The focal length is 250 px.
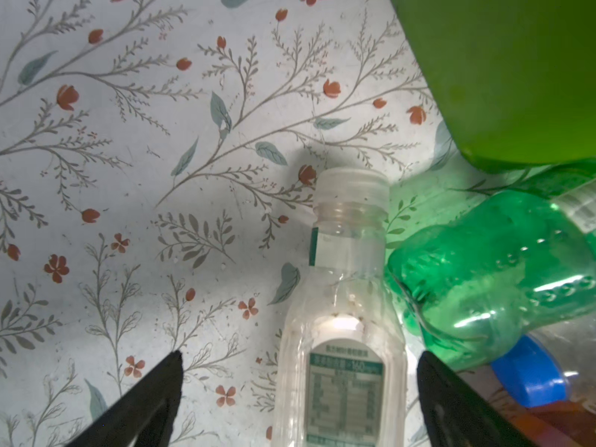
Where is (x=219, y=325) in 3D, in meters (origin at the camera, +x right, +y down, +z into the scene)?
(-0.051, 0.061, 0.162)

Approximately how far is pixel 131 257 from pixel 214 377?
0.09 metres

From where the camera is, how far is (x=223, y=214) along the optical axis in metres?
0.16

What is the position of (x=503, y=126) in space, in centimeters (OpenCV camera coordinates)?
(9.8, -4.3, 11.9)

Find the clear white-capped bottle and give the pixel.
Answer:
[343,309]

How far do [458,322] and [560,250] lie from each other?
0.156 ft

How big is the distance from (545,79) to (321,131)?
0.10m

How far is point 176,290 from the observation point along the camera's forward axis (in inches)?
6.41

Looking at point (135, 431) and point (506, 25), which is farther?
point (506, 25)

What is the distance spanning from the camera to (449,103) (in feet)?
0.48

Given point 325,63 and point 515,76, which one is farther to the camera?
point 325,63

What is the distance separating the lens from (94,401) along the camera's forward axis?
0.16 metres

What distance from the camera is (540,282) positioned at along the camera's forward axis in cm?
10.0

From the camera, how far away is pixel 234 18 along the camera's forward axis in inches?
6.38

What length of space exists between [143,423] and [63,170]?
0.17 metres

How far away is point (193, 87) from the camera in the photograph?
0.16 m

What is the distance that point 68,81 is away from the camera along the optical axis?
166 millimetres

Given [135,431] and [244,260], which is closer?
[135,431]
